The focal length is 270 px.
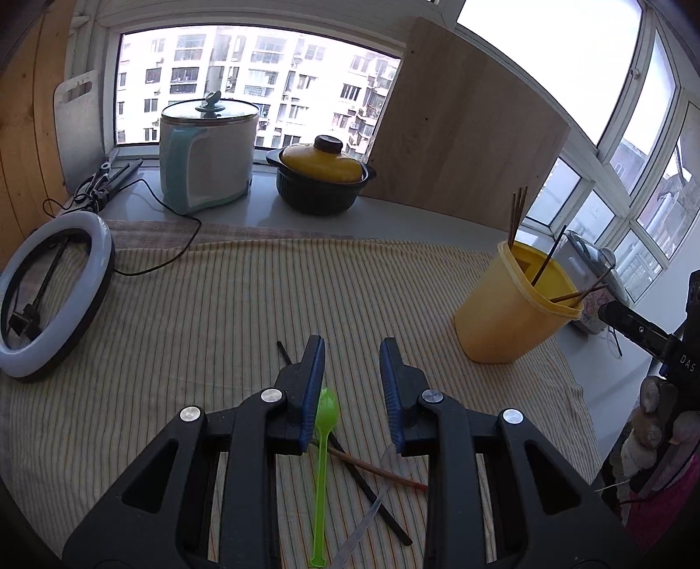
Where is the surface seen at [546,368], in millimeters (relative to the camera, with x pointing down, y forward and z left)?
(160, 361, -343)

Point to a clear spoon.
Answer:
[368, 521]

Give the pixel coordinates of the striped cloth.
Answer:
[219, 307]

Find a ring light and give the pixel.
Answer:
[48, 298]

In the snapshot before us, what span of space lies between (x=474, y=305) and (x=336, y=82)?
0.509m

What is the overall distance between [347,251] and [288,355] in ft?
0.637

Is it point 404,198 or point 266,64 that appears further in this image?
point 404,198

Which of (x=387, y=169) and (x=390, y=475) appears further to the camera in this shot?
(x=387, y=169)

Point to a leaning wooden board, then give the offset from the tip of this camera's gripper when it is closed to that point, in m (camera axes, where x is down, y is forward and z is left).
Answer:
(468, 145), offset (-0.331, 0.385, -0.266)

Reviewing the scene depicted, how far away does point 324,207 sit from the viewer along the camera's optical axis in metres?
0.444

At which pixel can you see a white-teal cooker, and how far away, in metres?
[206, 153], 0.304 metres

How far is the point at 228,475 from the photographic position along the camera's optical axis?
0.045m

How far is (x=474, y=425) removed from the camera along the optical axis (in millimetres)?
67

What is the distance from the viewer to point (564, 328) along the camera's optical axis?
0.474 meters

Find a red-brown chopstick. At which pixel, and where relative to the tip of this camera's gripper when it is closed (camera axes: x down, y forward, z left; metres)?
(376, 471), offset (0.140, 0.066, -0.024)

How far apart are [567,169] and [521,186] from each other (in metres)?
0.414

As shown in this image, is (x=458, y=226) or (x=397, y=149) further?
(x=458, y=226)

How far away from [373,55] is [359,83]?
0.244 ft

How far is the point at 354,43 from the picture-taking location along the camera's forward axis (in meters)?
0.394

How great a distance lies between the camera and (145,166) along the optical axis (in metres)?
0.411

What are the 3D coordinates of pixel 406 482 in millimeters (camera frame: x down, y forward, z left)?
(191, 193, -51)

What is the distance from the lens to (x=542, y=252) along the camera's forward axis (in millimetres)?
322

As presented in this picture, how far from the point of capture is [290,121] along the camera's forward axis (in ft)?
1.687
